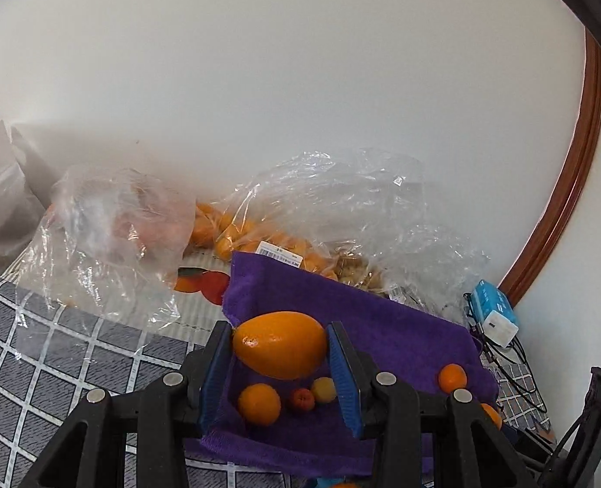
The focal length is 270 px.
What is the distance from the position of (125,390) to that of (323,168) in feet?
1.010

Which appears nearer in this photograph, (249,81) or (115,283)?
(115,283)

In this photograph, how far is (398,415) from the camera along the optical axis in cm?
5.9

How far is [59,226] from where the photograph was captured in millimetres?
178

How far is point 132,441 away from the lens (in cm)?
11.5

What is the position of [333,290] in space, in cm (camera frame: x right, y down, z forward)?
(3.9, 5.4, 30.6)

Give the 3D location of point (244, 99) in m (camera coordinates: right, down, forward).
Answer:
(-0.071, -0.198, 0.319)

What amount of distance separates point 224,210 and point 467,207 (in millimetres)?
437

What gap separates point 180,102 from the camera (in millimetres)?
306

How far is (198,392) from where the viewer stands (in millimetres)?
66

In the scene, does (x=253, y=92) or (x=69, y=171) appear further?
(x=253, y=92)

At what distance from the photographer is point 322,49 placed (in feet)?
0.959

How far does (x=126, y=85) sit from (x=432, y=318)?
0.549m

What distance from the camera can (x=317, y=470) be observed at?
0.443ft

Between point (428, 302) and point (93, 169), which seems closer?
point (93, 169)

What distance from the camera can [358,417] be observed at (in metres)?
0.065

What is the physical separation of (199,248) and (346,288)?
0.192 m

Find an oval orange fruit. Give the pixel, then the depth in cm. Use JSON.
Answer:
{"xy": [281, 345], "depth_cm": 10.1}
